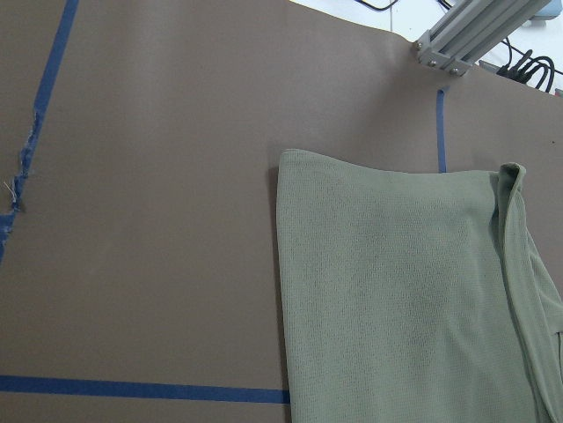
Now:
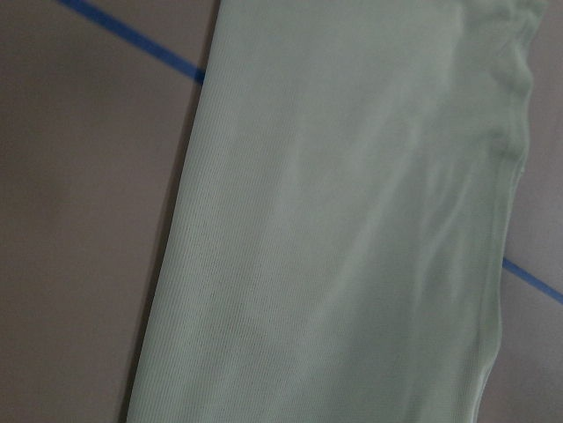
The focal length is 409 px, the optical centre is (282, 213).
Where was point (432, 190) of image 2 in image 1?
[503, 384]
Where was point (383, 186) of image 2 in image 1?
[462, 406]
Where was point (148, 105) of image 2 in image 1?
out of view
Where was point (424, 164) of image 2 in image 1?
[487, 363]
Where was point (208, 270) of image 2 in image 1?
out of view
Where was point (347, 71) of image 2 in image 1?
[392, 323]
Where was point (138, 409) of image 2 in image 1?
out of view
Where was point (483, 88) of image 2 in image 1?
[506, 262]
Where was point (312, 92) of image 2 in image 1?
[373, 359]
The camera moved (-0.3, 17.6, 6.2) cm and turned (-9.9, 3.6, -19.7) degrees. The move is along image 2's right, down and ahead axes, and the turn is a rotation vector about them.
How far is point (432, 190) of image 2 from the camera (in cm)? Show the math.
Same point in image 1: (503, 384)
Lens distortion: small
Without the rotation = (503, 384) rotated by (9.9, -3.6, 19.7) degrees = (406, 357)
Shift in y = 357 - 190 = 167 px
Pixels from centre = 357 - 213 = 144 px
Depth = (focal length * move down - pixels from centre * move ahead) / shift = (409 * 17.6 - 144 * 6.2) / 167 = (7198.4 - 892.8) / 167 = 6305.6 / 167 = 37.8 cm
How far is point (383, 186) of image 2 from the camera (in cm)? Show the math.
Same point in image 1: (462, 406)
Lens distortion: small
Without the rotation = (462, 406) rotated by (9.9, -3.6, 19.7) degrees = (364, 363)
Shift in y = 363 - 186 = 177 px
Pixels from centre = 363 - 213 = 150 px
Depth = (focal length * move down - pixels from centre * move ahead) / shift = (409 * 17.6 - 150 * 6.2) / 177 = (7198.4 - 930) / 177 = 6268.4 / 177 = 35.4 cm
